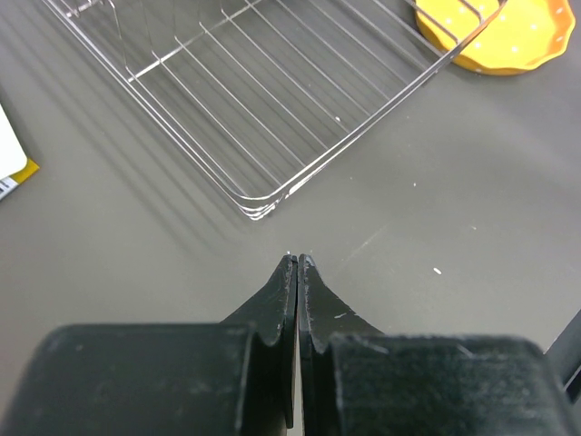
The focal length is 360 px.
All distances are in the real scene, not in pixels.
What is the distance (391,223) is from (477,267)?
0.092 m

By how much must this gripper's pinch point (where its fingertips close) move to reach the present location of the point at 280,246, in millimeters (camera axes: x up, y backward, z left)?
(-7, -185, 15)

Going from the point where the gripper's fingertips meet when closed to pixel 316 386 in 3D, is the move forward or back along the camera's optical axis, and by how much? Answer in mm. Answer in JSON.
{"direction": "back", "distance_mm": 95}

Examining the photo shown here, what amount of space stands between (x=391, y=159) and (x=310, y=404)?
0.336 meters

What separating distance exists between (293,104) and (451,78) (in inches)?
7.42

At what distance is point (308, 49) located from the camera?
1.330 ft

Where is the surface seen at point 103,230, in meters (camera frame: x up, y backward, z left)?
(-0.011, -0.327, 0.179)

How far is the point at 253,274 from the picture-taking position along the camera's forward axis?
1.064 feet

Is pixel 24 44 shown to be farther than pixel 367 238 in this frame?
Yes

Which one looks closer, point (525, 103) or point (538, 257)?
point (538, 257)

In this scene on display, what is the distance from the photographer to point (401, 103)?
1.286 feet

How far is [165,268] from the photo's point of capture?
0.321 m

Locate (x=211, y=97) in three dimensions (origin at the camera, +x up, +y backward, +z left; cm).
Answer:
(12.9, -37.7, 9.0)

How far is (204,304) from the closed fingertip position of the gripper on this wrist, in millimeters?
192

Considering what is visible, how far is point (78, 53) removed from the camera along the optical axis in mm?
385

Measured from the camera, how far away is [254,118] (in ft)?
1.223

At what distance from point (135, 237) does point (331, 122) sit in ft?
0.748

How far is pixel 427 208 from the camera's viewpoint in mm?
356

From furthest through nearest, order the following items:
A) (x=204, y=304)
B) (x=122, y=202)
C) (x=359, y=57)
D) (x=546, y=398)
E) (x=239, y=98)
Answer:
(x=359, y=57), (x=239, y=98), (x=122, y=202), (x=204, y=304), (x=546, y=398)

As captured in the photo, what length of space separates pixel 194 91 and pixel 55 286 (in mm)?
233

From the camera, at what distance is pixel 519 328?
1.067 ft

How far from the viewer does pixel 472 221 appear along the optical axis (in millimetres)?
355

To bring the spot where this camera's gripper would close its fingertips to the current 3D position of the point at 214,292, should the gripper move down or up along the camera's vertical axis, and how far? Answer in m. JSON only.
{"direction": "down", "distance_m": 0.047}

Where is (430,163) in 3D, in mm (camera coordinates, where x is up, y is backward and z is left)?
(58, -372, -143)

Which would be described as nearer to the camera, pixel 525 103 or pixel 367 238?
pixel 367 238

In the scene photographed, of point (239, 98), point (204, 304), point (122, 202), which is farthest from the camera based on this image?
point (239, 98)

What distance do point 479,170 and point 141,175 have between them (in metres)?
0.347
